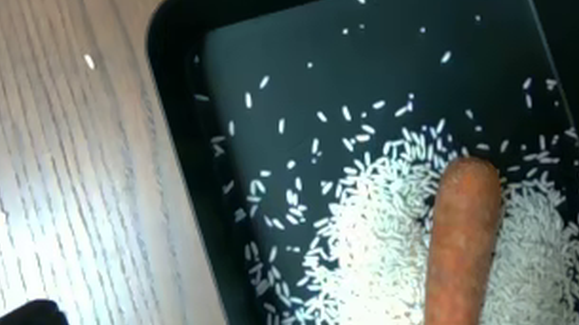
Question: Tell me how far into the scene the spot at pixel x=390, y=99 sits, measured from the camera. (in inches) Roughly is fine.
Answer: 11 in.

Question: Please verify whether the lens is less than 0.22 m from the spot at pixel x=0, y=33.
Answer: No.

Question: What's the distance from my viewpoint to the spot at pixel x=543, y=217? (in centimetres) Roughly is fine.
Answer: 28 cm.

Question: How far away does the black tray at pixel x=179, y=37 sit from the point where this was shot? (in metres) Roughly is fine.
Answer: 0.26 m.

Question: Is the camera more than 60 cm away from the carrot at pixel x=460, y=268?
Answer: No.

